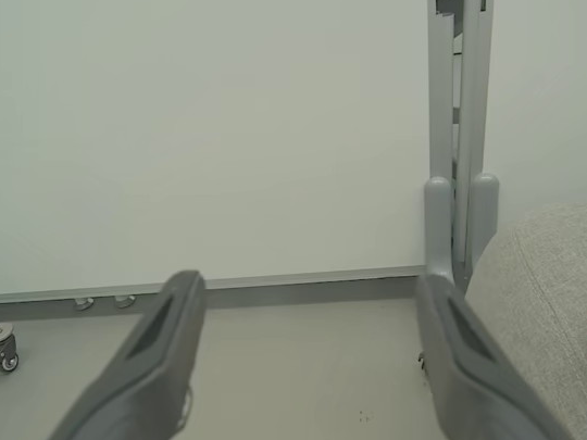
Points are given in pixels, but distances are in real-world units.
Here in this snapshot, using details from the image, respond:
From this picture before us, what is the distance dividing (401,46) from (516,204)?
0.298 meters

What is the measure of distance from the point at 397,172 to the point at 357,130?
0.090m

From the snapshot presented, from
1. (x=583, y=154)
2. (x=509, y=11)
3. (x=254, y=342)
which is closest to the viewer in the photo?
(x=509, y=11)

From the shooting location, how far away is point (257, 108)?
782mm

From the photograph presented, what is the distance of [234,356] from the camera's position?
86.4 cm

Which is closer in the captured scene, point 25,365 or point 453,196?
point 453,196

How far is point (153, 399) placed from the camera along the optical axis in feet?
0.261

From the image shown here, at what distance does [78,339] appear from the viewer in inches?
37.90

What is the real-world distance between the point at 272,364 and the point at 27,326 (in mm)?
518

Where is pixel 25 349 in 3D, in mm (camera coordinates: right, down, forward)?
(-491, 238, 962)

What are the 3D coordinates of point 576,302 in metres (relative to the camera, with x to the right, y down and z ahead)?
(0.201, 0.059, 0.377)

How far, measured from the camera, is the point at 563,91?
0.732m

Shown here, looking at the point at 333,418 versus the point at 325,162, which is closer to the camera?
the point at 333,418

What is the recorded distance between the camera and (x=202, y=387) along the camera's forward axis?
813 mm

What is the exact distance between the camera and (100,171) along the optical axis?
848 millimetres

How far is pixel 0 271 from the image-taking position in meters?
0.960

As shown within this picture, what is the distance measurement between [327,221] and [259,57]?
0.273 meters

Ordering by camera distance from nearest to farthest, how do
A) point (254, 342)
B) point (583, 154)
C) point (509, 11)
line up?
point (509, 11), point (583, 154), point (254, 342)

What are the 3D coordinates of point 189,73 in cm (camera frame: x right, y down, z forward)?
(-14.7, -20.7, 76.4)

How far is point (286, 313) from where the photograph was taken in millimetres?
942

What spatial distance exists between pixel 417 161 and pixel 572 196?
0.235 m

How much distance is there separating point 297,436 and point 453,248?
1.255 feet

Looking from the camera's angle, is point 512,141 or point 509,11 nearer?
point 509,11
